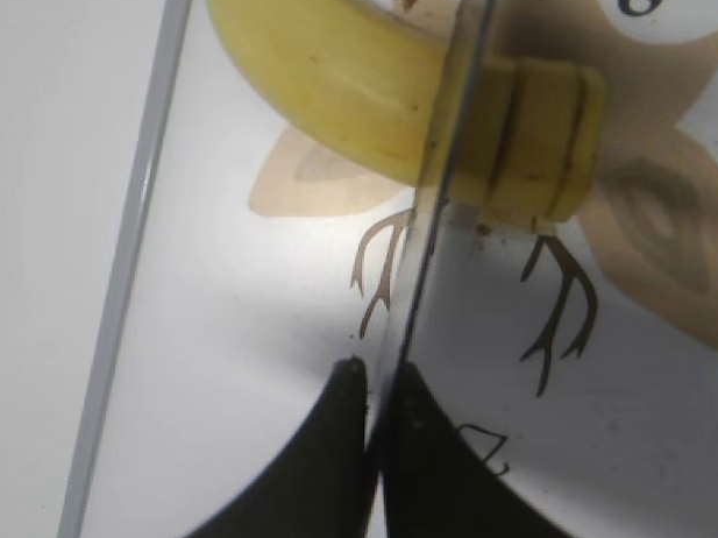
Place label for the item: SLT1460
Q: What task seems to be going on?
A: Reaching for a yellow object
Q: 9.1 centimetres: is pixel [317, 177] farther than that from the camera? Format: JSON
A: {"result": true}
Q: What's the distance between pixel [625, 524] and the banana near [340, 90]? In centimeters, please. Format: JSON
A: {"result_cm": 14.0}
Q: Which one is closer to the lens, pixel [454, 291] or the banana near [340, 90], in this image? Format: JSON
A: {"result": "banana near [340, 90]"}
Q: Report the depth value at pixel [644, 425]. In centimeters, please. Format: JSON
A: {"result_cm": 15.6}
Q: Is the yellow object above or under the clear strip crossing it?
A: Under
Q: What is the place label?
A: SLT1460
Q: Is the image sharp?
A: No, it looks soft and slightly blurry.
